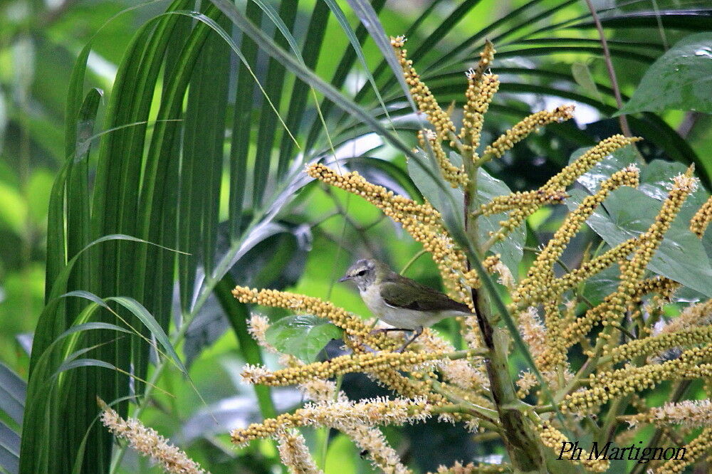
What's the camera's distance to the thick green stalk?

40.0 inches

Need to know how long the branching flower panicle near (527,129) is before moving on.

3.5 inches

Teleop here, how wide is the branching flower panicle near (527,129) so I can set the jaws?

0.6 inches

